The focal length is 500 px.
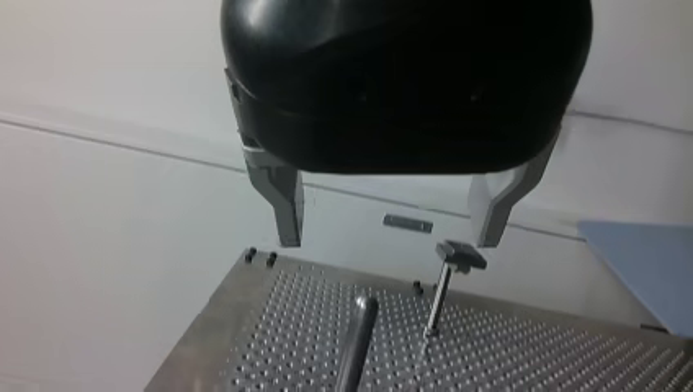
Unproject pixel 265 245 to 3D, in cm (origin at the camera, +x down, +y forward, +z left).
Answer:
(8.3, 120.4, 21.0)

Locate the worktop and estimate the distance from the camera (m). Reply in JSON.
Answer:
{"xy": [530, 360], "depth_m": 0.561}

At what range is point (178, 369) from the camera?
0.41m

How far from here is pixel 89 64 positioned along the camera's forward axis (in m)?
1.22

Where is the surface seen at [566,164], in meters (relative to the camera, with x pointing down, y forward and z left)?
(-0.123, 1.287, -0.553)

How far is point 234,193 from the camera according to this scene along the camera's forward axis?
1169 mm

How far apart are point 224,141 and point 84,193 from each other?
345 mm

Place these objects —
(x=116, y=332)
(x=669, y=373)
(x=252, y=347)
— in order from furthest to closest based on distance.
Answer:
(x=116, y=332) → (x=669, y=373) → (x=252, y=347)

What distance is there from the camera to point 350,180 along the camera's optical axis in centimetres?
120.0

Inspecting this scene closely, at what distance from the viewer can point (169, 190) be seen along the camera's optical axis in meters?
1.17

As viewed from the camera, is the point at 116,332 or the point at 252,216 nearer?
the point at 252,216

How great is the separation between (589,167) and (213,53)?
98.6 centimetres

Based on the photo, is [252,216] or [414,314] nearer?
[414,314]

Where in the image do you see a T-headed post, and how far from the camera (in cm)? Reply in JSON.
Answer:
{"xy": [445, 286], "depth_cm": 56.1}

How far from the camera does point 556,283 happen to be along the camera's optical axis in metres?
1.21

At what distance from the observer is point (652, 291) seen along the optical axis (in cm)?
94.9

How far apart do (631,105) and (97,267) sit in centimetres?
140.1

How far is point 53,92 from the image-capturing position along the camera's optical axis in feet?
4.04

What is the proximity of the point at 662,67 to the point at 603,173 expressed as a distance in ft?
0.99
